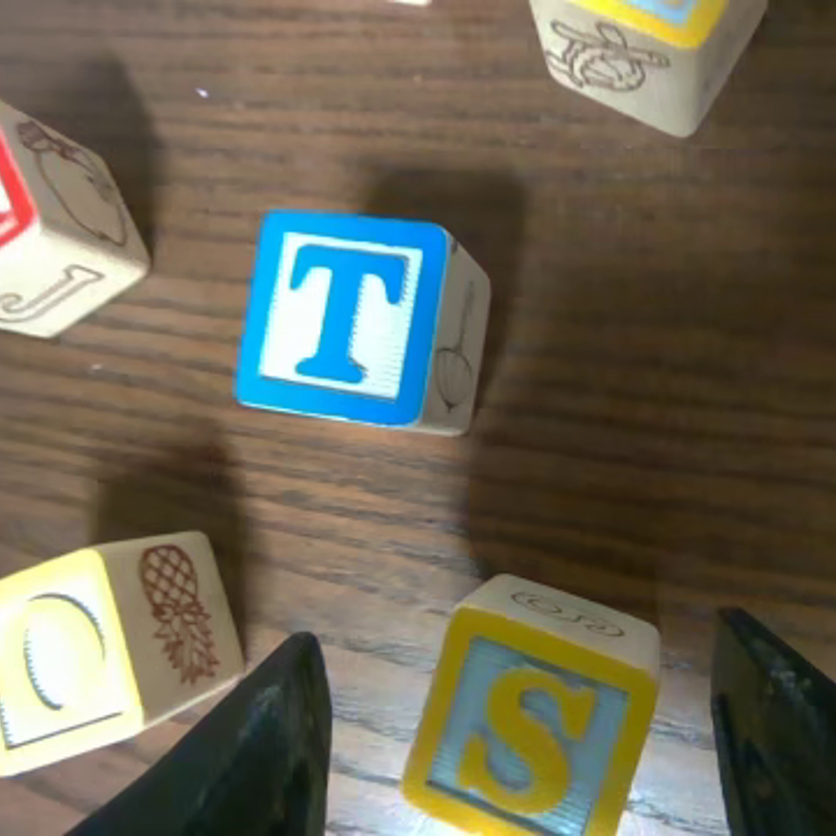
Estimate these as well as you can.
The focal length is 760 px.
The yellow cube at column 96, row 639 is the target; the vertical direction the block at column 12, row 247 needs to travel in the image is down.
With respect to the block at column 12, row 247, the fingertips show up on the right side of the frame.
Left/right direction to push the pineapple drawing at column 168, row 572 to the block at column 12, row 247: left.
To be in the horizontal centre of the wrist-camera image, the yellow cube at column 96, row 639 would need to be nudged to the right.
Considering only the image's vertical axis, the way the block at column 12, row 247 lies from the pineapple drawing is up.
